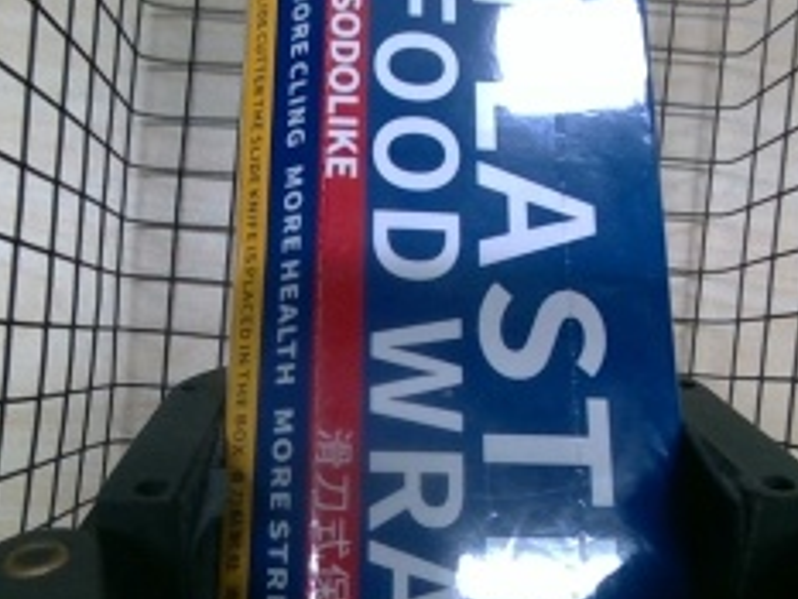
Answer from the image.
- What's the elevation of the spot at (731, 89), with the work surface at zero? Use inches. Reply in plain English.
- Relative to the work surface, the height of the spot at (731, 89) is 0.0 in.
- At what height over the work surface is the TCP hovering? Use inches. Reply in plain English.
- The fingertips are 2.8 in off the work surface.
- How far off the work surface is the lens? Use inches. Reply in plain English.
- The lens's height over the work surface is 7.2 in.
